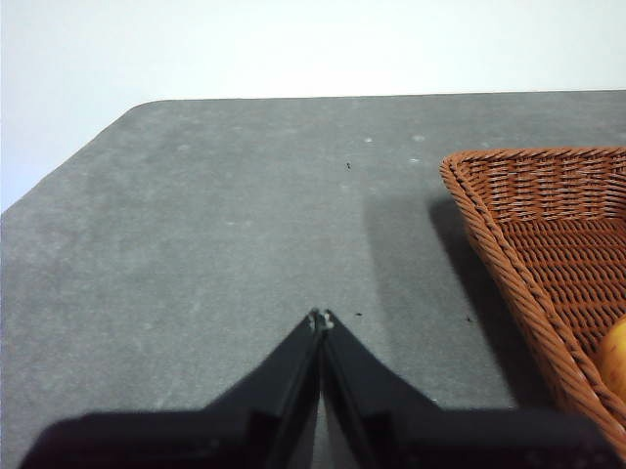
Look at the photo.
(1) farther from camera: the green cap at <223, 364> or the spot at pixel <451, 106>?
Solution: no green cap visible
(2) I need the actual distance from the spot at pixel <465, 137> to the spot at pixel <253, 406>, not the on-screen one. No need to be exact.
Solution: about 55 cm
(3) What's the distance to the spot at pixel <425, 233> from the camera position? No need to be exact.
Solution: about 39 cm
